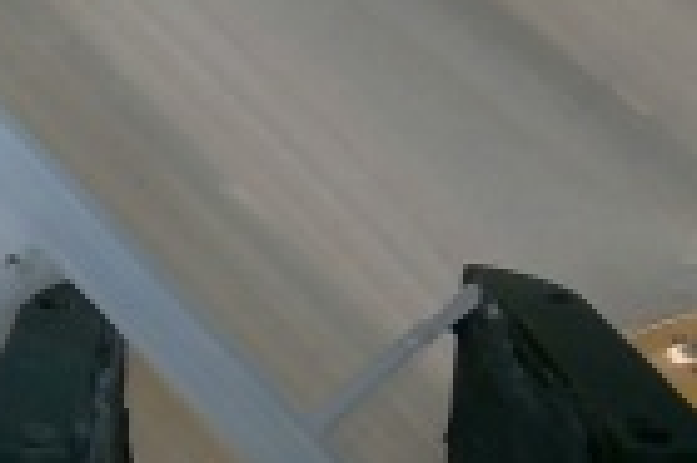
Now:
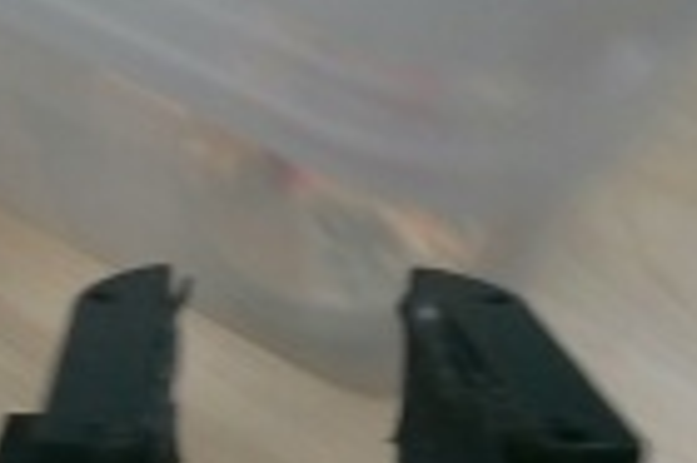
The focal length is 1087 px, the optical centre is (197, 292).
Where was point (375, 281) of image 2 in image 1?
out of view
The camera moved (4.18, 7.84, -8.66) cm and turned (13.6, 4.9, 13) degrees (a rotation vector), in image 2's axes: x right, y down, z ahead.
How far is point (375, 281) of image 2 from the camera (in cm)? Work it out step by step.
Match in image 1: out of view, so can't triangulate
Depth by eye ≈ 23.9 cm
